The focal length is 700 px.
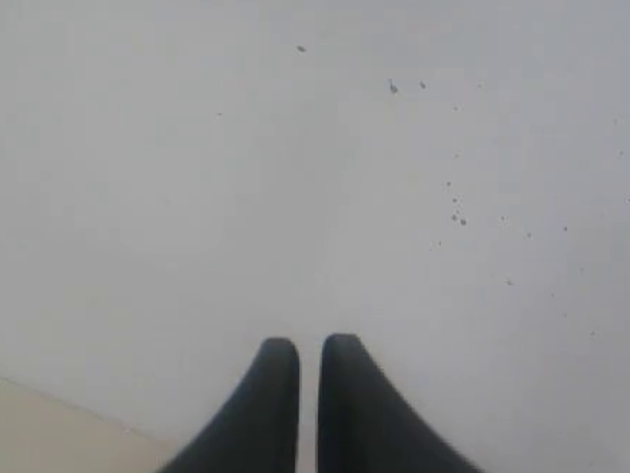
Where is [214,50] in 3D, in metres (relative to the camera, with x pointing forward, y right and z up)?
(0.656, -0.094, 0.173)

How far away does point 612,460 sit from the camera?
669 millimetres

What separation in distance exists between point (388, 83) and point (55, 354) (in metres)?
0.425

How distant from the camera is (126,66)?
666 mm

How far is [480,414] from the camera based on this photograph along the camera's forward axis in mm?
674

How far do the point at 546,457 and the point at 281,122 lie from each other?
0.403 metres

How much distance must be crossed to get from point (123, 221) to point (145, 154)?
0.226 feet

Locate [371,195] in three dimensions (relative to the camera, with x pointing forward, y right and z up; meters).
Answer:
(0.654, 0.053, 0.038)

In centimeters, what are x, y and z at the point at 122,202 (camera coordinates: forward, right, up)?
(68.1, -18.6, 3.3)

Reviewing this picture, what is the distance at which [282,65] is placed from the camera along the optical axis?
2.139ft

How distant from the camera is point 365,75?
0.646 m

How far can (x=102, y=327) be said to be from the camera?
0.703 meters

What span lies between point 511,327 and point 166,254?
334mm

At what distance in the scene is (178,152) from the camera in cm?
66.9

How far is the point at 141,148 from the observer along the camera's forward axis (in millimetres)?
672

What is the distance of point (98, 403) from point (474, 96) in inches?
18.72

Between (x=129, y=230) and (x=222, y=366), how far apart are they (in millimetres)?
161

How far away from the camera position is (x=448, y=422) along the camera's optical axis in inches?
26.73
